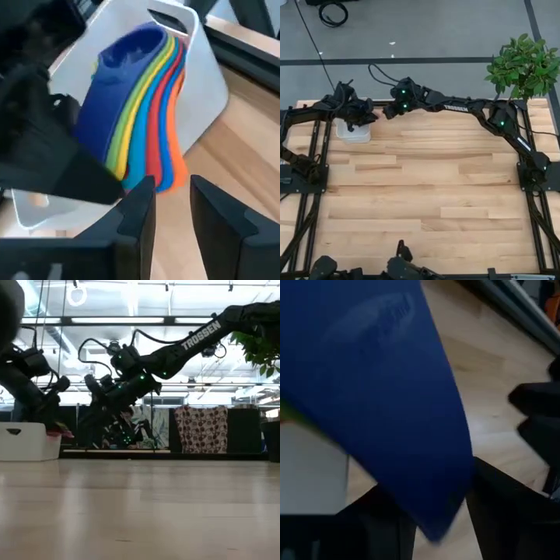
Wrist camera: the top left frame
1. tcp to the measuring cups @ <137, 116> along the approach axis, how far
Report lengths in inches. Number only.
2
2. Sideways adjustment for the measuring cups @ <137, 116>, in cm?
left by 2
